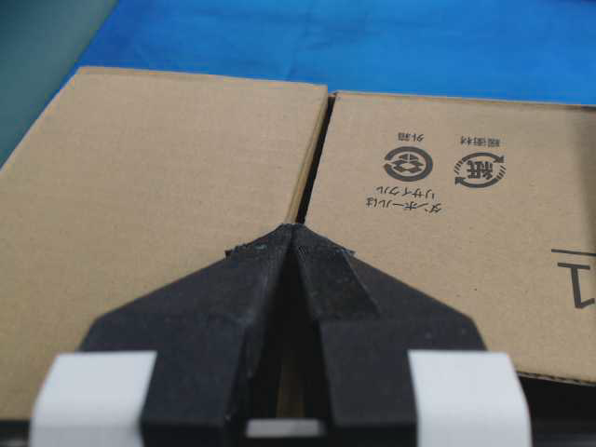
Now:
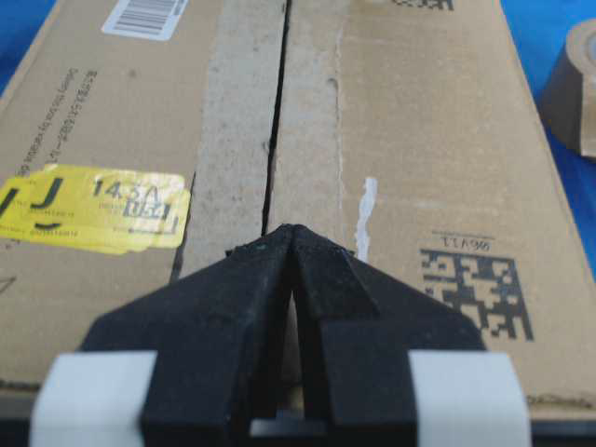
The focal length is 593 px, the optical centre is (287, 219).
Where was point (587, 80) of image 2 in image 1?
out of view
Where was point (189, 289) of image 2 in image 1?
on the gripper
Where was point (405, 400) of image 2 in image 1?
on the gripper
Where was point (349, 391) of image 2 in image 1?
on the gripper
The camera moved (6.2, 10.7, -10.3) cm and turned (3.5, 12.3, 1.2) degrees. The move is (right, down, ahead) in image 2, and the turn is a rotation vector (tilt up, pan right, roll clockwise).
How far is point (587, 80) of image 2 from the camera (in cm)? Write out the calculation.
In image 1: out of view, so can't triangulate
Estimated depth ≈ 35.9 cm
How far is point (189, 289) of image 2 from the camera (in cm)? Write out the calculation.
In image 1: it moves with the camera, so can't triangulate
Estimated depth ≈ 9.3 cm
